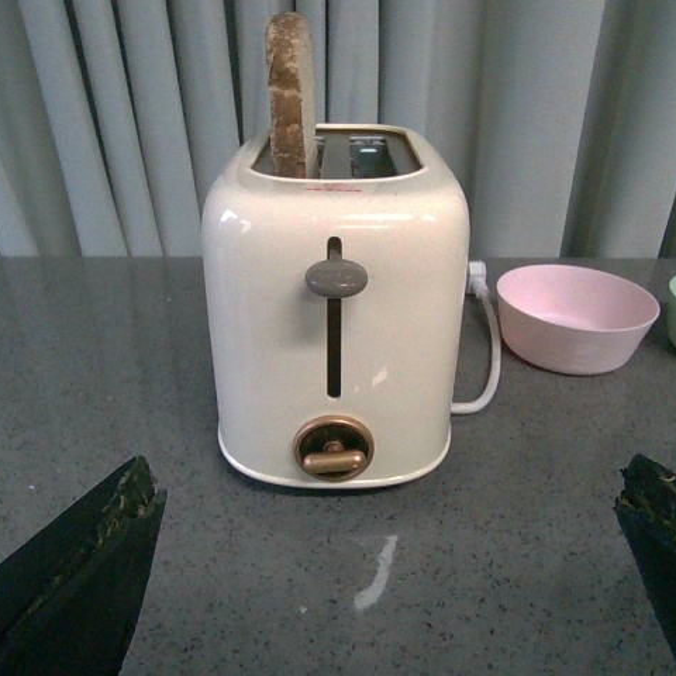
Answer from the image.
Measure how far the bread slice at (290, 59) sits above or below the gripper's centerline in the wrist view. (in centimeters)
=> up by 5.3 centimeters
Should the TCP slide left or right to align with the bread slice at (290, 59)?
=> left
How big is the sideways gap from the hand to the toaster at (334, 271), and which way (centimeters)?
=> left by 0.7 centimeters
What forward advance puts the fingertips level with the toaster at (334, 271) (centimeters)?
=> about 12.5 centimeters
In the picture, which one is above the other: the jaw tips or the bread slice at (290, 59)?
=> the bread slice at (290, 59)
